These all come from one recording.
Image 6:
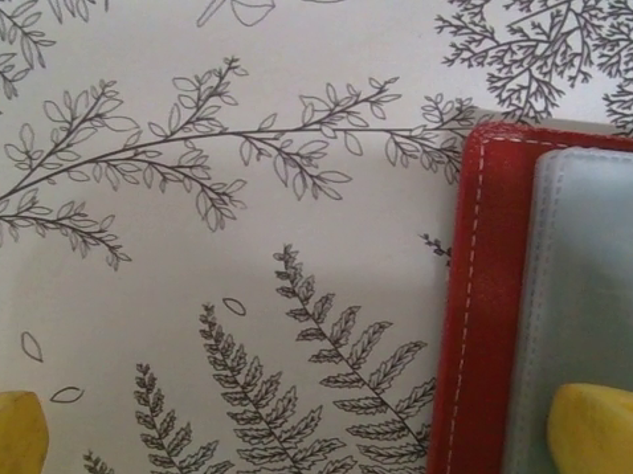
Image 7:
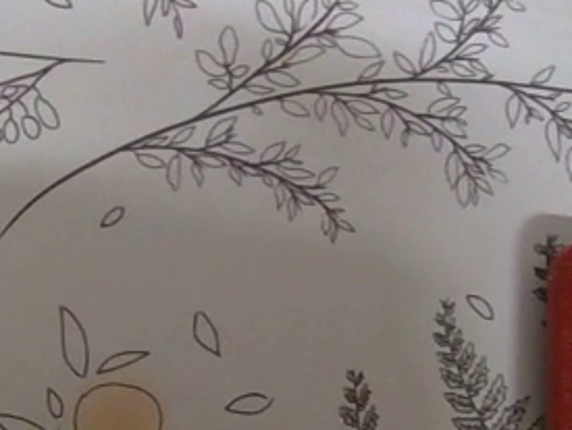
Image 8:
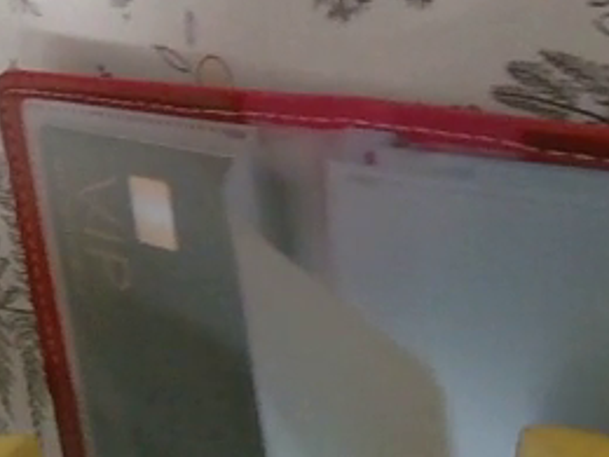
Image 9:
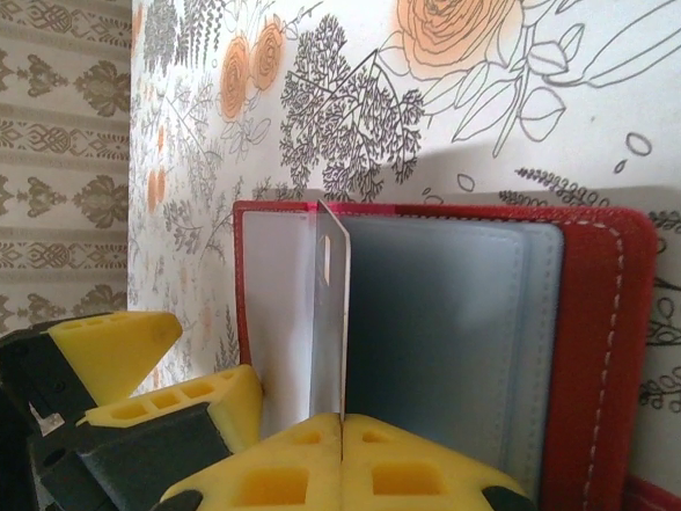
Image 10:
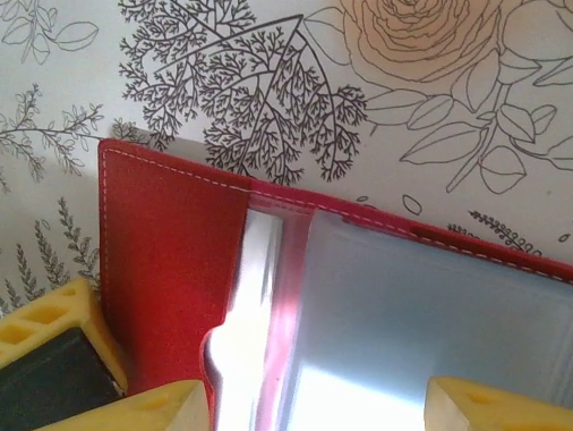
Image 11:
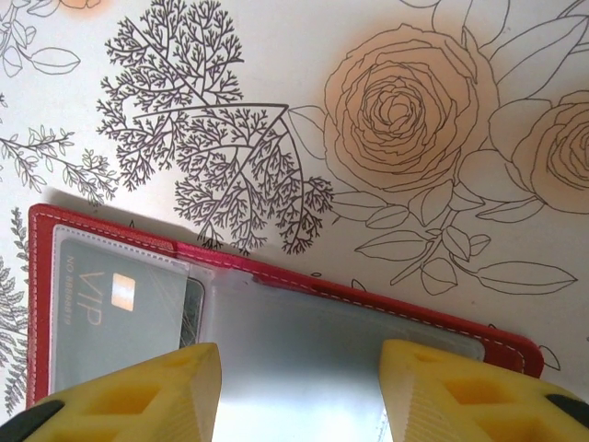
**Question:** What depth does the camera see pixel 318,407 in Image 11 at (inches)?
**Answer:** 4.0 inches.

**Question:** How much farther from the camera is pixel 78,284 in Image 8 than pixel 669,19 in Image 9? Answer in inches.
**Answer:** 3.7 inches.

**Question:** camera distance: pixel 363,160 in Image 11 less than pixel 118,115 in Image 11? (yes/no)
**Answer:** Yes.

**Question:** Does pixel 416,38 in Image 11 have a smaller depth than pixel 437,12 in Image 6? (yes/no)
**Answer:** Yes.

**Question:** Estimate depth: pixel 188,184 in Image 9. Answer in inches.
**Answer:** 11.7 inches.

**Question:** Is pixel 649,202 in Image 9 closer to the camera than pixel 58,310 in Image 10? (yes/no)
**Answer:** Yes.

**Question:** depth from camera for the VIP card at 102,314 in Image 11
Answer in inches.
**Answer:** 4.7 inches.

